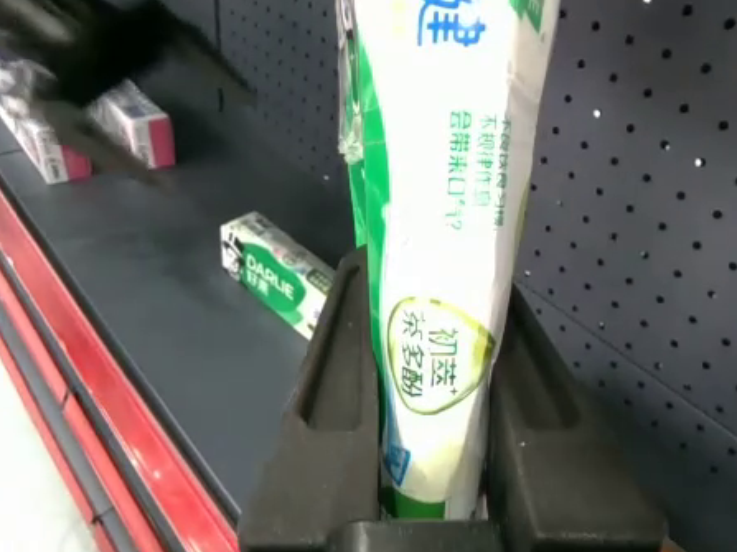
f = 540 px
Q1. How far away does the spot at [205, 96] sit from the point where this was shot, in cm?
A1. 66.6 cm

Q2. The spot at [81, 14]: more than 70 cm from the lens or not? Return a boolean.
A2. False

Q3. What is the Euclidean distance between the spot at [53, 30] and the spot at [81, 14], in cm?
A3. 1.9 cm

